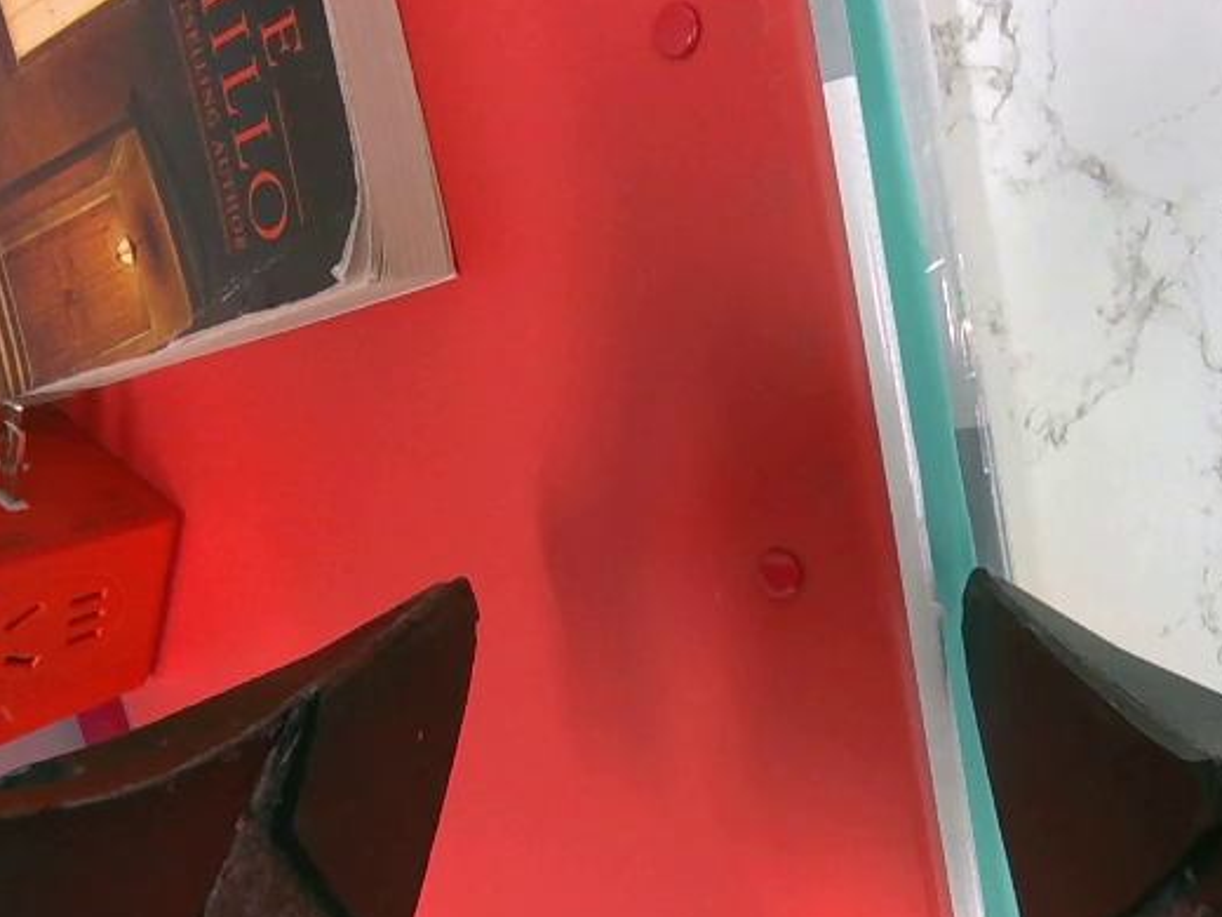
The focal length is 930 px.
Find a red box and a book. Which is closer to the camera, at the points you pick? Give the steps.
Red box: pixel (62, 574), depth ≈ 21.4 cm
Book: pixel (198, 172), depth ≈ 17.6 cm
Comparison: 17.6 < 21.4
Closer: book
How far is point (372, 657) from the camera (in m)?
0.106
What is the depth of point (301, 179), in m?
0.163
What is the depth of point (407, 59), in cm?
16.6
